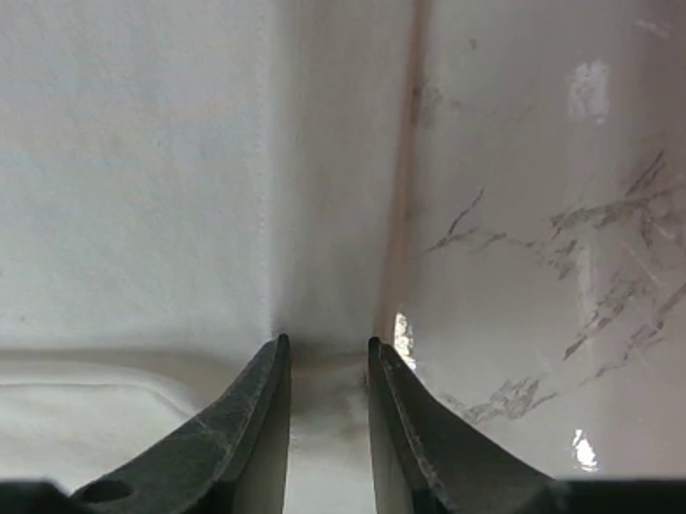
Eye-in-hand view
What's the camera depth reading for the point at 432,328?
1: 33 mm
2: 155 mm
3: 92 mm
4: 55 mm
2

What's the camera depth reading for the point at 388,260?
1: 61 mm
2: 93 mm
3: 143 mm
3

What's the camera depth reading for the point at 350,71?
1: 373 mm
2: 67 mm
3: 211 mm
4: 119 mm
4

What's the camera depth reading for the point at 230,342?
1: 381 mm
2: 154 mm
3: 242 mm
2

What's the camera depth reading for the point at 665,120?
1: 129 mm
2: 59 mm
1

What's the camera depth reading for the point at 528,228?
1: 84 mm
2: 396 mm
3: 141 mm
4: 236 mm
3

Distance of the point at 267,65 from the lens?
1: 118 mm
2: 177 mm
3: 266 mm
1

